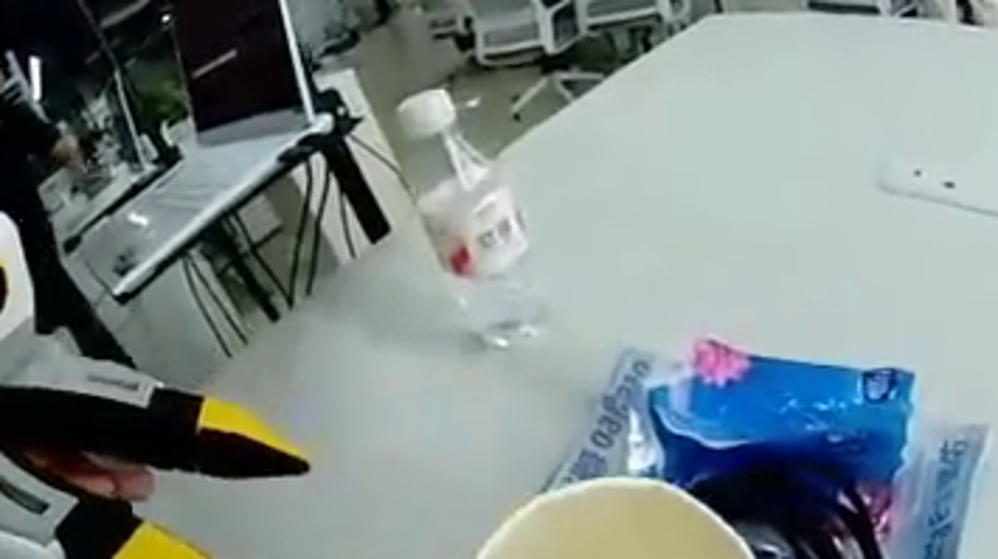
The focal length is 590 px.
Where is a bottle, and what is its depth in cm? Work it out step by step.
Position in the image: (462, 195)
Opposite edges: (428, 236), (512, 198)
Apparent span = sqrt((512 - 428)^2 + (236 - 198)^2) = 92 px
Physical span: about 5.6 cm
Distance = focal length * physical span / apparent span = 590 * 5.6 / 92 = 35.9 cm
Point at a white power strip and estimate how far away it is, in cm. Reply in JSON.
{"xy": [903, 175], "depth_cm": 36.2}
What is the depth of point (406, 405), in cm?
40.2
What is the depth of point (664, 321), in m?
0.361
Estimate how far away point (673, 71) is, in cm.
72.9
